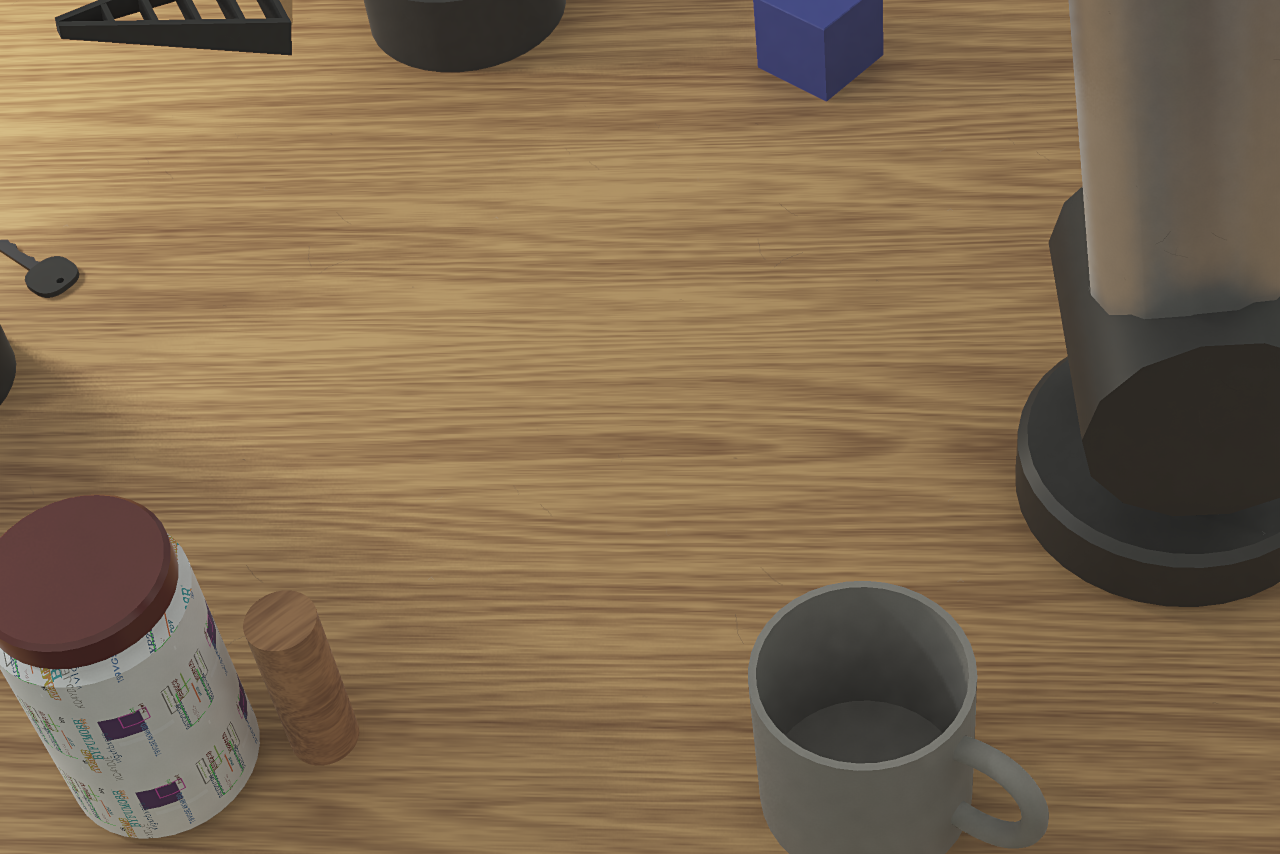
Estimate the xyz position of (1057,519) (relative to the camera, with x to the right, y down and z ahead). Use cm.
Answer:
(17.5, 3.9, 86.2)

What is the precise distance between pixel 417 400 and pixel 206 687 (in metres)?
0.23

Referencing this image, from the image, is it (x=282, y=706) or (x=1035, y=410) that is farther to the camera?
(x=1035, y=410)

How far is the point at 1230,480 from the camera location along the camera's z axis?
81.5cm

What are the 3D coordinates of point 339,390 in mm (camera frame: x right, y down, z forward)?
(-145, -18, 995)

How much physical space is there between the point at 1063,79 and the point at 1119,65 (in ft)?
1.34

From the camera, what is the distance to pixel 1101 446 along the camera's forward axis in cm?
80.1

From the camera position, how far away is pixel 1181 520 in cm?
85.0

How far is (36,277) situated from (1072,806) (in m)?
0.59

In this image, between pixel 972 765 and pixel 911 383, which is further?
pixel 911 383

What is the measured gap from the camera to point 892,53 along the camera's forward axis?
1.12 meters

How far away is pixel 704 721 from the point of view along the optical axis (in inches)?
33.48

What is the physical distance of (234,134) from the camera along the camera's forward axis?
1130 mm

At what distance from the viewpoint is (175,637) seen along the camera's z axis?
76.6cm

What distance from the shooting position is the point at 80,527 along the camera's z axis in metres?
0.78

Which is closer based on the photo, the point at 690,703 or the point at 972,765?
the point at 972,765
